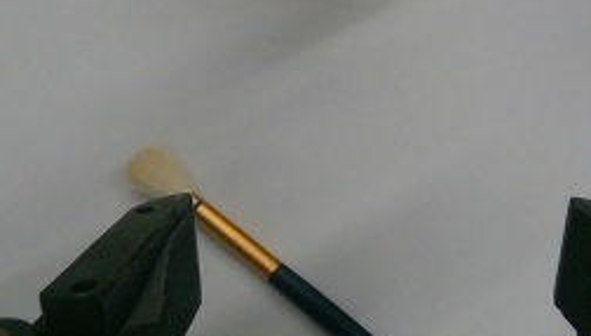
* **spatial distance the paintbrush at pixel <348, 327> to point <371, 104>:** 8.1 cm
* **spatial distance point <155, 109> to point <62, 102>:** 3.0 cm
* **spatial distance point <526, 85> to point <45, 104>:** 17.5 cm
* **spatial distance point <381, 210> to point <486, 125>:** 5.5 cm
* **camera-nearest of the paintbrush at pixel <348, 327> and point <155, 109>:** the paintbrush at pixel <348, 327>
